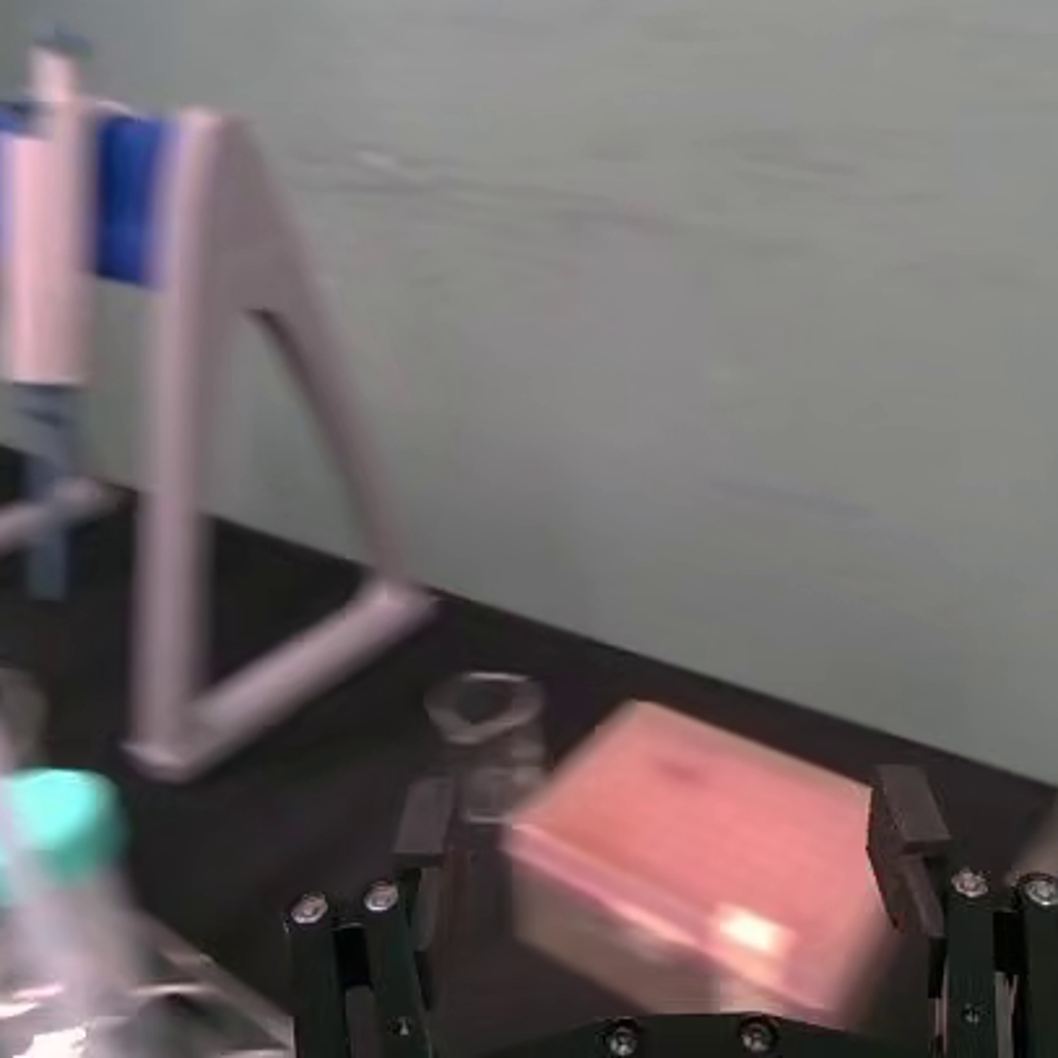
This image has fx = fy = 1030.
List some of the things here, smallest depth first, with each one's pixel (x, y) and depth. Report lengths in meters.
- pink pipette tip box: [679, 864]; 0.331 m
- small glass beaker: [487, 721]; 0.430 m

